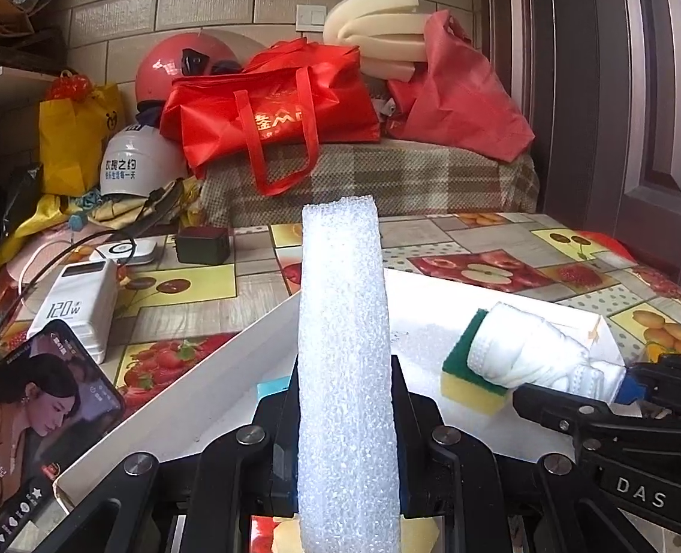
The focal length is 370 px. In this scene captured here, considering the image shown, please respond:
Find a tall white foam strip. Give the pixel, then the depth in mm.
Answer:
(344, 366), 85 mm

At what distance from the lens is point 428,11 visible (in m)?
0.89

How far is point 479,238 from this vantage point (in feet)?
1.81

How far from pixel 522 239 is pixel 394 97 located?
46.7cm

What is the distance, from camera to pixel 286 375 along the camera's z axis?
0.838ft

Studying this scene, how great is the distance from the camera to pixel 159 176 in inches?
27.45

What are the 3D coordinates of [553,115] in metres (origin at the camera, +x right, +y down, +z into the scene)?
(0.507, -0.386, 0.718)

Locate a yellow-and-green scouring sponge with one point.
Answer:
(470, 372)

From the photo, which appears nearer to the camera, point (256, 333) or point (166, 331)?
point (256, 333)

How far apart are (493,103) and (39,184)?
100.5cm

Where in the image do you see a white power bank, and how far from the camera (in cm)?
(74, 307), 25.6 cm

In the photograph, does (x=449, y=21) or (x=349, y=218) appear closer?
(x=349, y=218)

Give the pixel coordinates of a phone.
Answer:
(8, 444)

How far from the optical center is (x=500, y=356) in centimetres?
17.2

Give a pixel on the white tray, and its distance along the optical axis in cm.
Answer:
(206, 384), 20.2 cm

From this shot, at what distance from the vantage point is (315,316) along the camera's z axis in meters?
0.09

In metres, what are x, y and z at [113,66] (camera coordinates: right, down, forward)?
(-0.623, -0.575, 0.747)

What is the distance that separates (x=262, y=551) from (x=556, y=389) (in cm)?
16.2

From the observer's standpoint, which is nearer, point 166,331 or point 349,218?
point 349,218

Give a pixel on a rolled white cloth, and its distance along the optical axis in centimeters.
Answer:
[536, 354], 16.4 centimeters

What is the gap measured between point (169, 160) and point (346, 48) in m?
0.43

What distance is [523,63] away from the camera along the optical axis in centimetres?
74.8

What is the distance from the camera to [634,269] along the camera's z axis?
1.463ft
